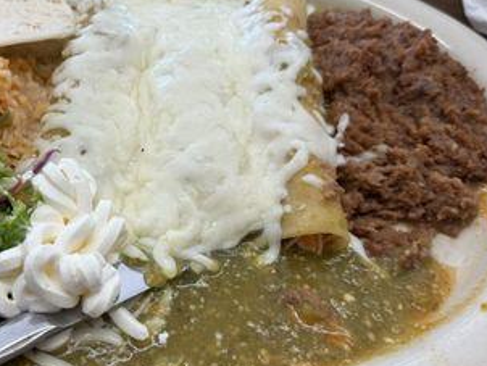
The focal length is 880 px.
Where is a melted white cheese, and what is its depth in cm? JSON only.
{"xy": [183, 113], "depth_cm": 32.4}
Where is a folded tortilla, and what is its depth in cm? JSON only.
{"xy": [316, 178], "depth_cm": 31.6}
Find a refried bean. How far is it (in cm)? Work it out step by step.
Position in the image: (402, 133)
Edges: (363, 13), (428, 255)
Apparent size = √((428 - 363)² + (255 - 13)²) = 251 px
Actual size ≈ 9.5 cm
Distance from the camera = focal length · actual size / apparent size = 880 · 9.5 / 251 = 33.3 cm
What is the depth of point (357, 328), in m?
0.288
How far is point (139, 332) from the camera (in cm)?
28.1
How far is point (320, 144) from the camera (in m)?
0.325
